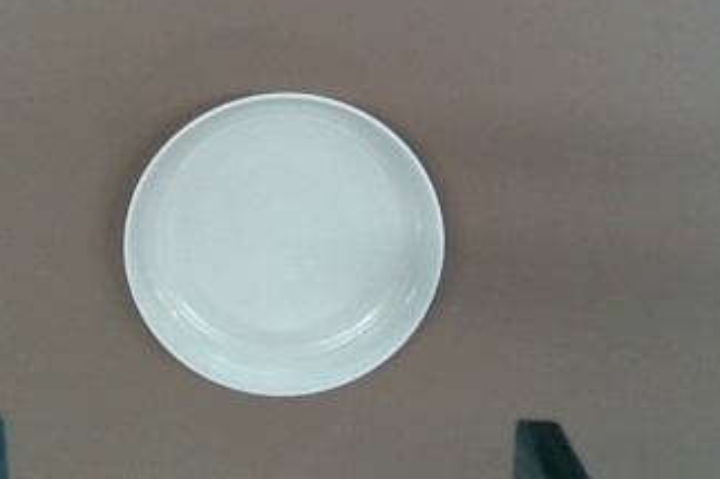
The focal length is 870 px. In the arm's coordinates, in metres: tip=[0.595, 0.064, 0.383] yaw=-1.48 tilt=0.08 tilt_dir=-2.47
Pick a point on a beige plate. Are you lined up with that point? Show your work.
Beige plate: at (287, 242)
Spot straight below the gripper: (274, 110)
Error right in the image ≈ 0.007 m
Error up in the image ≈ -0.089 m
Image right, in the arm's axes = (cos(yaw), sin(yaw)) = (cos(-1.48), sin(-1.48)) = (0.091, -0.996)
Image up, in the arm's axes = (-sin(yaw), cos(yaw)) = (0.996, 0.091)
Move = error right × image right + error up × image up = 0.007 × (0.091, -0.996) + (-0.089) × (0.996, 0.091) = (-0.088, -0.015) m
New position = tip + move = (0.595, 0.064) + (-0.088, -0.015) = (0.507, 0.049) m
Length of the move = √((-0.088)² + (-0.015)²) = 0.089 m
Lined up (within 0.02 m)? 0.089 ≥ 0.02, so no
